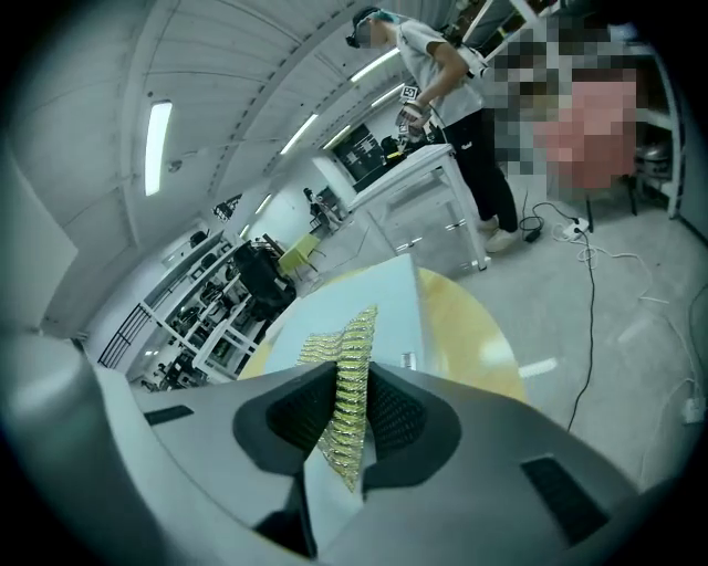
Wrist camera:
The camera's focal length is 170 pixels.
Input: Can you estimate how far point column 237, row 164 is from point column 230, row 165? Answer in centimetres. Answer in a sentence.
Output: Measured in 3D, the distance from point column 230, row 165 to point column 237, row 164 is 63.4 centimetres.
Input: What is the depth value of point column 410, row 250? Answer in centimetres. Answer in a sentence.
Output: From where the picture was taken, point column 410, row 250 is about 185.6 centimetres away.
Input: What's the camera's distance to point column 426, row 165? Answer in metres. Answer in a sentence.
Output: Seen from the camera, point column 426, row 165 lies at a depth of 0.696 metres.
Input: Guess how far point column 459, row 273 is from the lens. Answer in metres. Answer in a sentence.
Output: Relative to the camera, point column 459, row 273 sits at a depth of 1.172 metres.
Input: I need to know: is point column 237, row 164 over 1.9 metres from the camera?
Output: yes
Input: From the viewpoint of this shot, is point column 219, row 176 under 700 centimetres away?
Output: yes
